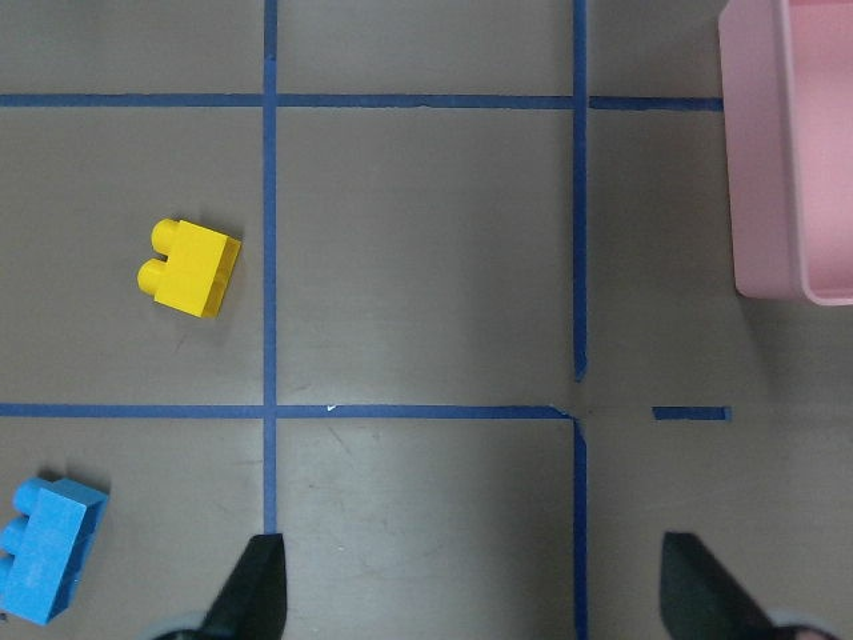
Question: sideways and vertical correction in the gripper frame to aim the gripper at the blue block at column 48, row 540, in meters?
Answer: left: 0.290, down: 0.132

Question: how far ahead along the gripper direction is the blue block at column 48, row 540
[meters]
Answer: 0.269

